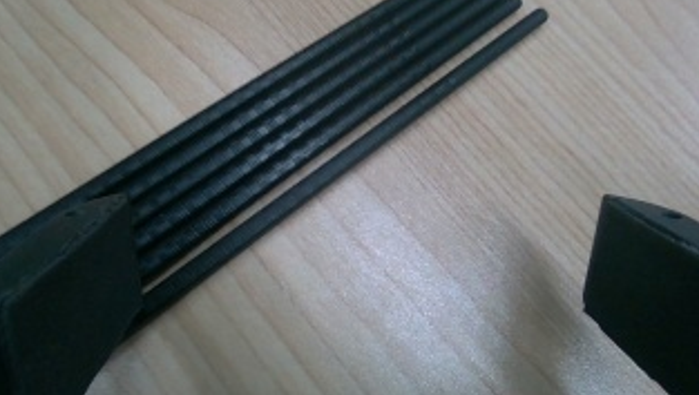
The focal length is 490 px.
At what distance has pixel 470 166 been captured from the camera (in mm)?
119

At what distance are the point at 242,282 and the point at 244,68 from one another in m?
0.055

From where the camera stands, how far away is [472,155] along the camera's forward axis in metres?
0.120

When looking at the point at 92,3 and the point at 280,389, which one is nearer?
the point at 280,389

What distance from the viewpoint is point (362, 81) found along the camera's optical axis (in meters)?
0.120

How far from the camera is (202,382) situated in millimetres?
97

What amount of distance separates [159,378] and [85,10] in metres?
0.099

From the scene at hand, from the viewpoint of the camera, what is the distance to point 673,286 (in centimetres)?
7.2

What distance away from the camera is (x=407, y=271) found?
0.356 ft

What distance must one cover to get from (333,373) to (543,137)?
0.248 ft

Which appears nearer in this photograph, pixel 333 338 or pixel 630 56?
pixel 333 338

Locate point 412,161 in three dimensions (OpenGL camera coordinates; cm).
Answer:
(1.5, 0.9, -11.8)

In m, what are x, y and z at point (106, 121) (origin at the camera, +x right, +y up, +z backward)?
(-0.060, 0.019, -0.115)

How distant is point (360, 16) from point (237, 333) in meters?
0.085

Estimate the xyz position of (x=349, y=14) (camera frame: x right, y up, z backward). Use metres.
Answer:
(0.000, 0.050, -0.131)

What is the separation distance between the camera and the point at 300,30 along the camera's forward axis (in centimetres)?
12.8

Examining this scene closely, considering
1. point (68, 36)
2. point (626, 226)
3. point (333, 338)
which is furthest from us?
point (68, 36)

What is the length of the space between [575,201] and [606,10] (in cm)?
6.0

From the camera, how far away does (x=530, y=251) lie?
0.112 meters

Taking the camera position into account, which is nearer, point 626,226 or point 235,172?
point 626,226

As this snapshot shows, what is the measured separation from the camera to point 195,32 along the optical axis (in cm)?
12.6

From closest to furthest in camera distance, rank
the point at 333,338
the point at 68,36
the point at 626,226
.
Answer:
the point at 626,226
the point at 333,338
the point at 68,36

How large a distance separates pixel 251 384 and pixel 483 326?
50 mm
